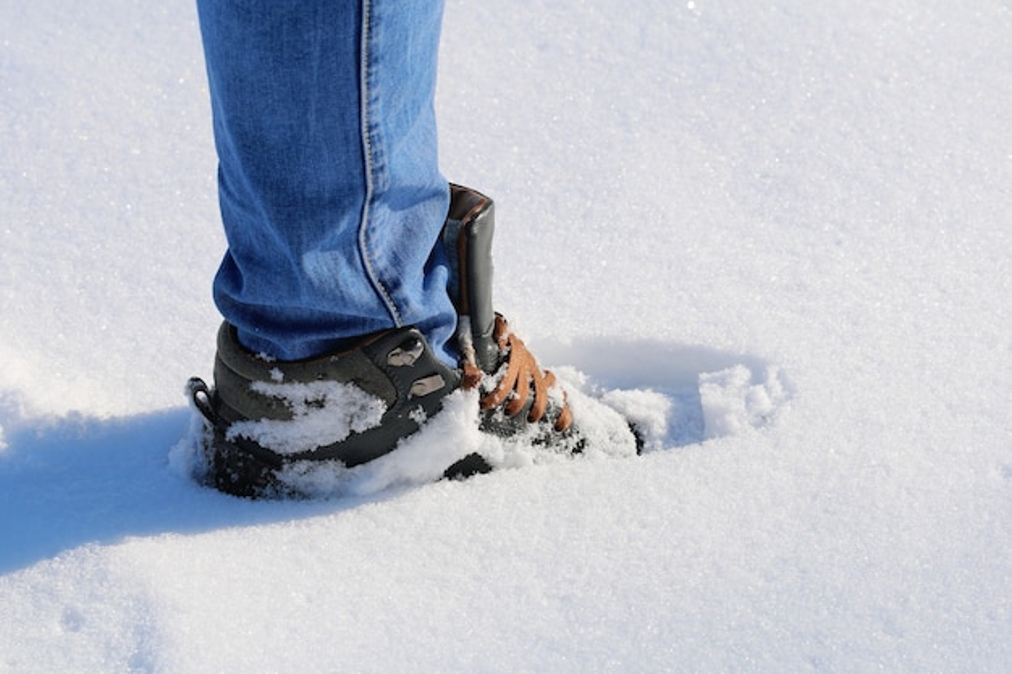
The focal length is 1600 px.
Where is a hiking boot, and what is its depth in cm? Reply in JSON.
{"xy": [382, 385], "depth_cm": 102.0}
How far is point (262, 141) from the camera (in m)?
0.912
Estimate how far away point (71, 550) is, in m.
0.978
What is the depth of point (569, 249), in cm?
130.7
